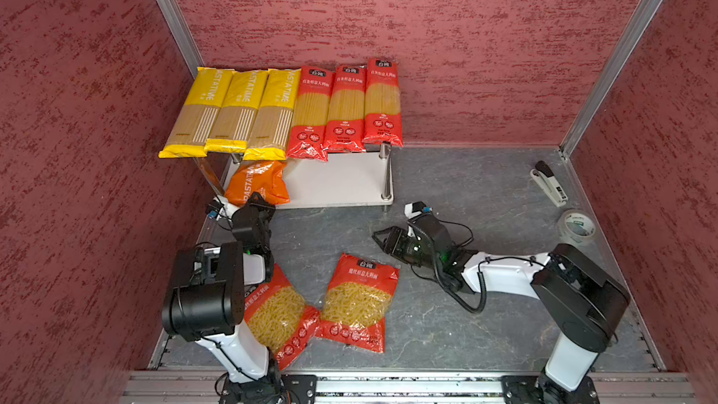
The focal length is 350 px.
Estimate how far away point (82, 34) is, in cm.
64.5
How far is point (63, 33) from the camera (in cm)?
60.6
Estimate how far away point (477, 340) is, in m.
0.831
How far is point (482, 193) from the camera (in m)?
1.117
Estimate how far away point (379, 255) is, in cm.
96.7
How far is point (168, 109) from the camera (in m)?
0.895
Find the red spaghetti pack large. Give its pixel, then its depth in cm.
(312, 103), 80.0 cm
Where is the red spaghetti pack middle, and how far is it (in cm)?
(346, 121), 75.8 cm
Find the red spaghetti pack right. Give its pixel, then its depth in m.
(382, 126), 0.756 m
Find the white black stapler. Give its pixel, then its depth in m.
(549, 184), 1.093 m
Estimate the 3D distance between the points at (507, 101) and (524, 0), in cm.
31.5
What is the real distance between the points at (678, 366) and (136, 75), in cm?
140.4
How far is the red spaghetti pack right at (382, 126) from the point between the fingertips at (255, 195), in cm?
42.5
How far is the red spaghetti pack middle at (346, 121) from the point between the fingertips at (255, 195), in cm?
36.8
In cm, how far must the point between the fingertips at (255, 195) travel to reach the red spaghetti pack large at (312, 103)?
31.9
